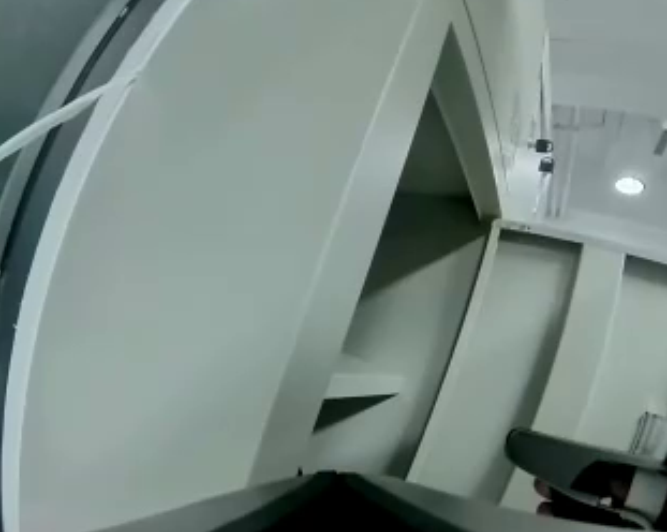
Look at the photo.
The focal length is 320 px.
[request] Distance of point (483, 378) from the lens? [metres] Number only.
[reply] 0.296
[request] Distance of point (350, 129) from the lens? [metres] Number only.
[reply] 0.113
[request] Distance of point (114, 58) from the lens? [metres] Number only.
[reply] 0.527
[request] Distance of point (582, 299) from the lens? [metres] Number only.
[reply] 0.264
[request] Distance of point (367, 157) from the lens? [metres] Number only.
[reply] 0.112
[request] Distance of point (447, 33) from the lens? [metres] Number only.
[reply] 0.158
